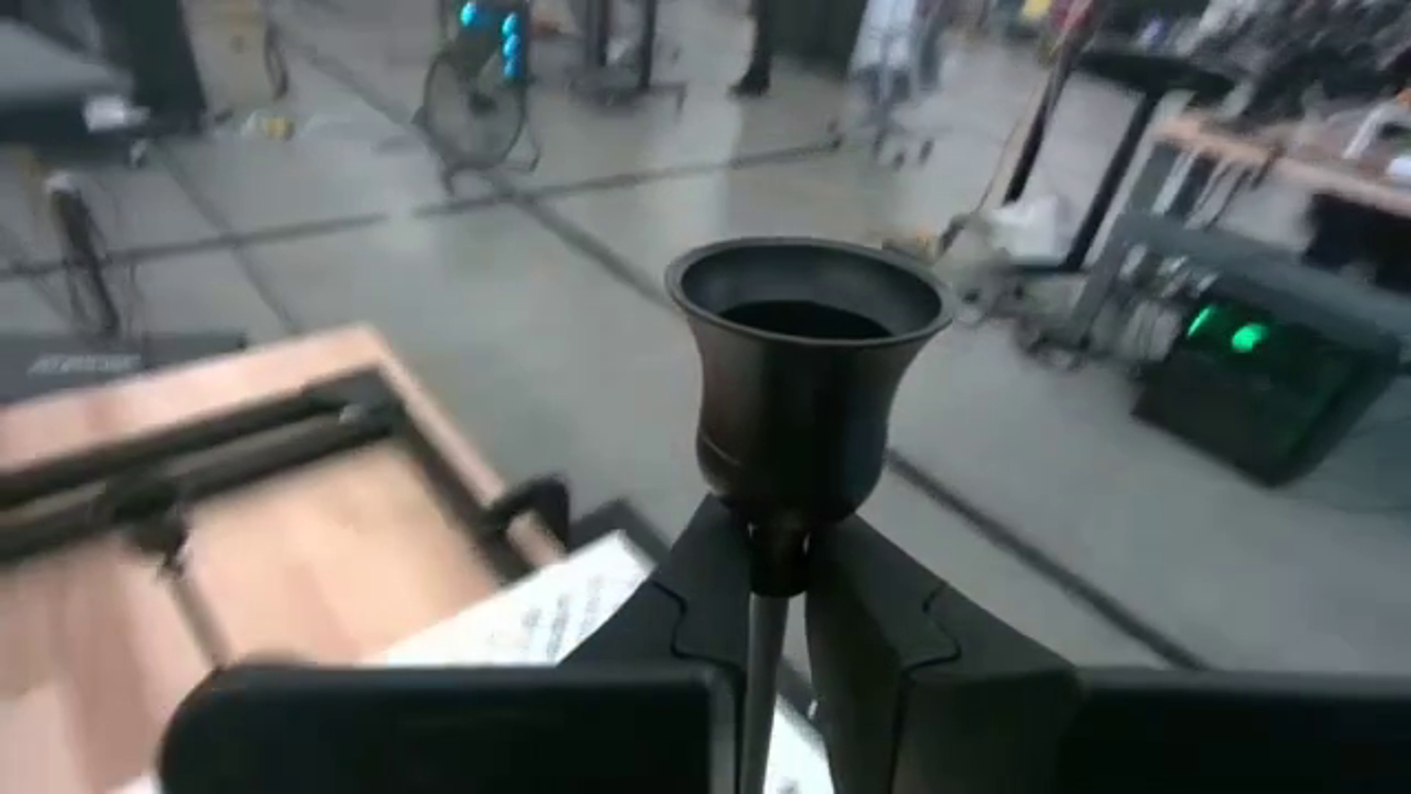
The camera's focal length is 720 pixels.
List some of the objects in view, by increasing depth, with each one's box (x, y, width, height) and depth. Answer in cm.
- white paper sheet: [368, 534, 463, 260], 28.7 cm
- black metal frame: [0, 368, 569, 212], 58.2 cm
- wheel: [49, 185, 72, 152], 120.2 cm
- black computer tower: [1133, 276, 267, 209], 209.1 cm
- wheel: [1014, 320, 33, 35], 269.8 cm
- wheel: [421, 29, 106, 139], 326.3 cm
- wheel: [262, 26, 29, 73], 402.0 cm
- black metal frame: [571, 0, 117, 112], 436.6 cm

